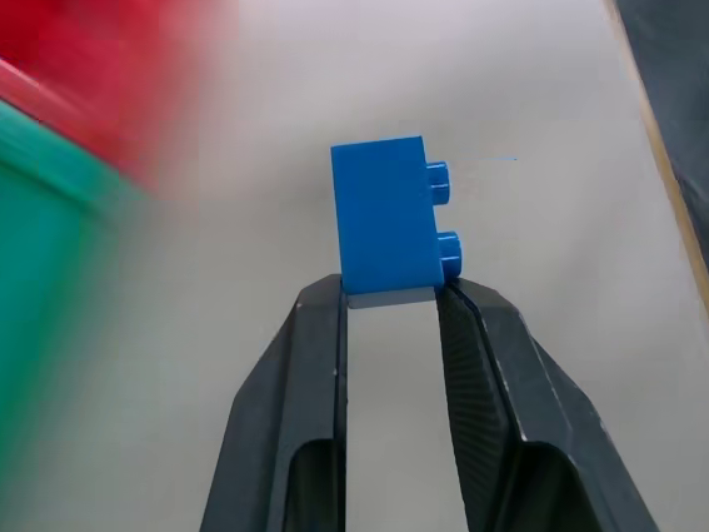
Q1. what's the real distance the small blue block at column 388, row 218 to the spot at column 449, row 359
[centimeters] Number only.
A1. 2.9

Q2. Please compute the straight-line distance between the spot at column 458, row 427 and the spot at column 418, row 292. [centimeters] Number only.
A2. 2.5

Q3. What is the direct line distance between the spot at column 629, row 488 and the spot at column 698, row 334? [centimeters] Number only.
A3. 12.6

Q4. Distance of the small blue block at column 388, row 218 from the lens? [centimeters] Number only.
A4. 9.4

